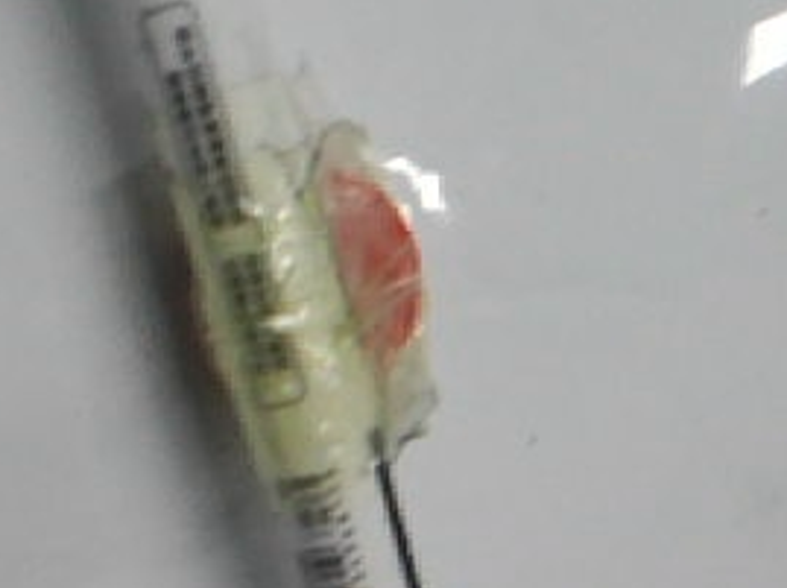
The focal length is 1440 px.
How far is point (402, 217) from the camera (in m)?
0.17
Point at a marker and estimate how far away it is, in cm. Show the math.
Pixel: (291, 223)
Opposite edges: (205, 318), (415, 256)
Span in the image = sqrt((415 - 205)^2 + (318 - 256)^2) = 219 px
Actual span ≈ 2.6 cm
Depth = focal length * actual span / span in the image = 1440 * 2.6 / 219 = 17.1 cm
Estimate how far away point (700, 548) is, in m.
0.20
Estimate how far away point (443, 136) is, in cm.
18.1
